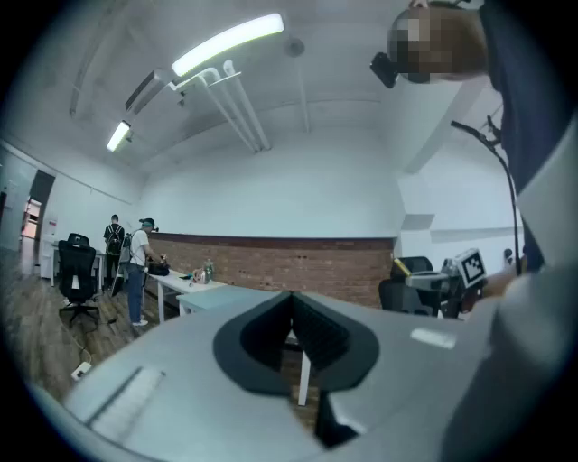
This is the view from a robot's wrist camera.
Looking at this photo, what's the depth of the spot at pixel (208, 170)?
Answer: Looks like 6.8 ft.
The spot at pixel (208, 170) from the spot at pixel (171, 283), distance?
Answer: 6.0 ft or so.
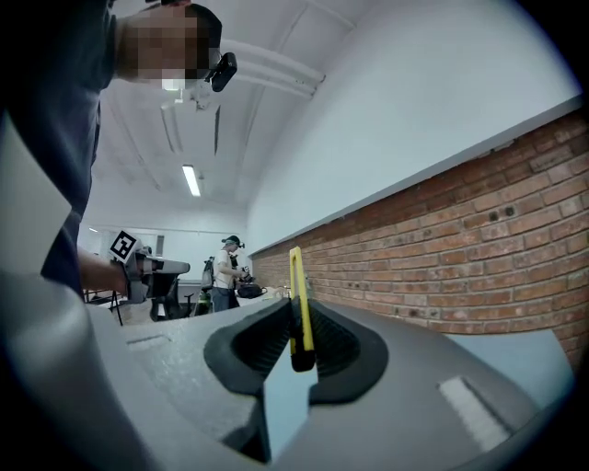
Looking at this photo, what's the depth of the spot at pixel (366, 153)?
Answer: Looks like 2.0 ft.
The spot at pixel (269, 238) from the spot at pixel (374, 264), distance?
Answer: 4.9 ft or so.
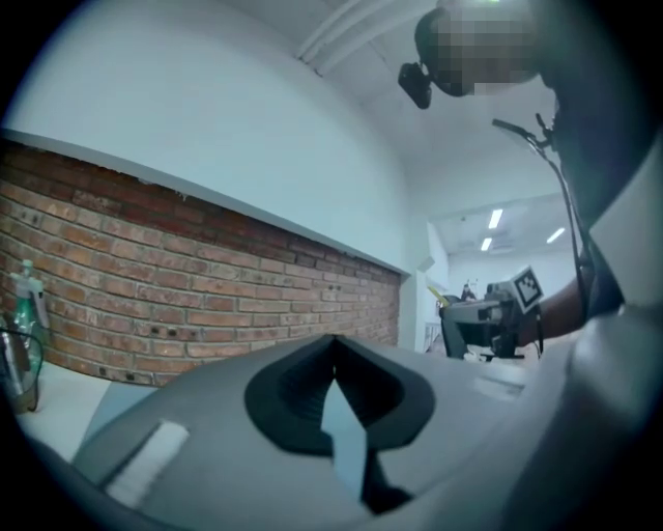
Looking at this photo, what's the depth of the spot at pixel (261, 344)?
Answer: Looks like 1.8 ft.
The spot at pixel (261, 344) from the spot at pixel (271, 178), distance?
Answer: 2.1 ft or so.
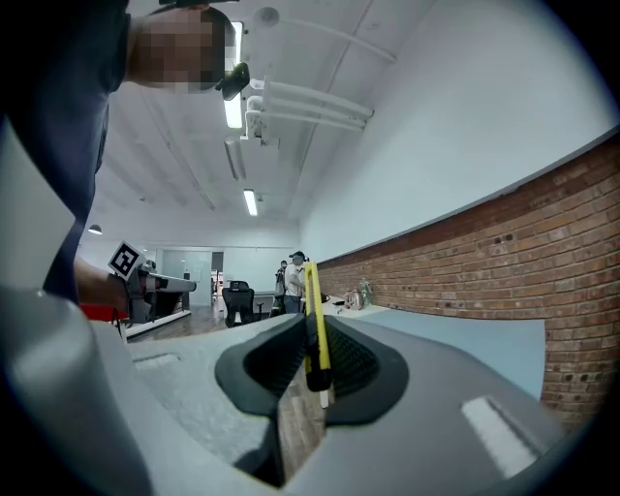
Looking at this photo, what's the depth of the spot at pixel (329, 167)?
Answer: Looks like 7.7 ft.
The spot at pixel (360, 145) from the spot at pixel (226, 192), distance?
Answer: 11.4 ft or so.
